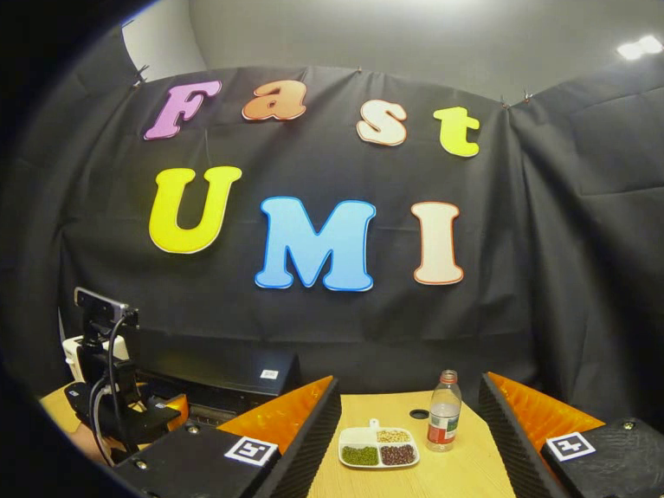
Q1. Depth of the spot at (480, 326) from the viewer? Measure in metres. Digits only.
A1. 0.770

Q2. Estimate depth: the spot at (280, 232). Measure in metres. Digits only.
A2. 0.810

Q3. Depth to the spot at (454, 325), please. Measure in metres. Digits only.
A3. 0.772

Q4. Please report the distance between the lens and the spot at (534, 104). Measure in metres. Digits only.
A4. 0.837

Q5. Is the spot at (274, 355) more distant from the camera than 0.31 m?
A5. yes

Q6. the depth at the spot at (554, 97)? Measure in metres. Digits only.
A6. 0.729

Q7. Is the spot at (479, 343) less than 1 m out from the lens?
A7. yes

